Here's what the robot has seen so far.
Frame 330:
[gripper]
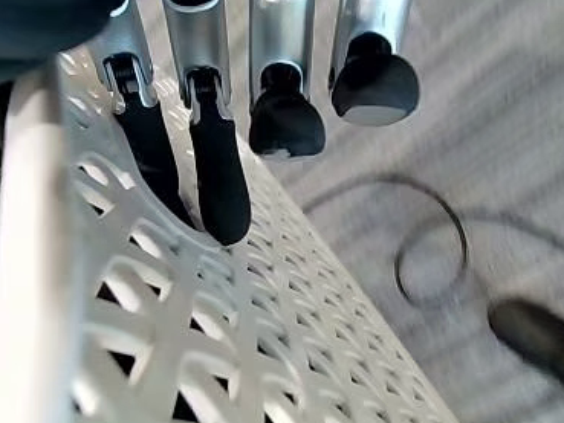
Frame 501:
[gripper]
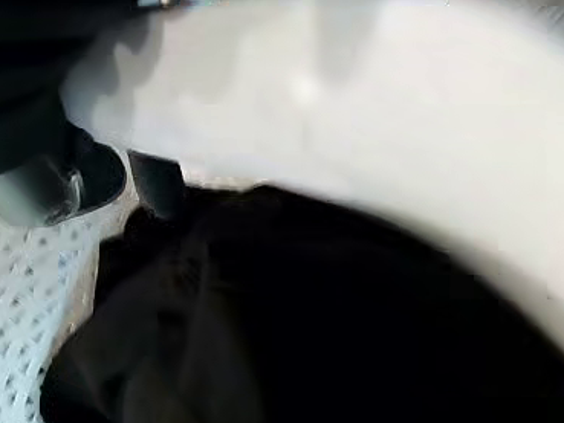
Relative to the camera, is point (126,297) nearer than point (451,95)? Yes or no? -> No.
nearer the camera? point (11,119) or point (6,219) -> point (11,119)
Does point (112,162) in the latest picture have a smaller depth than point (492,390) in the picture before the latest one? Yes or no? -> Yes.
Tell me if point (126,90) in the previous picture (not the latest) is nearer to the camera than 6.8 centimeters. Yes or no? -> No.
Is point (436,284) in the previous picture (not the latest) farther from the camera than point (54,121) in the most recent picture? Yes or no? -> Yes.
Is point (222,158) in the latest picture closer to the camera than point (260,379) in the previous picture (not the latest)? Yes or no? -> Yes.
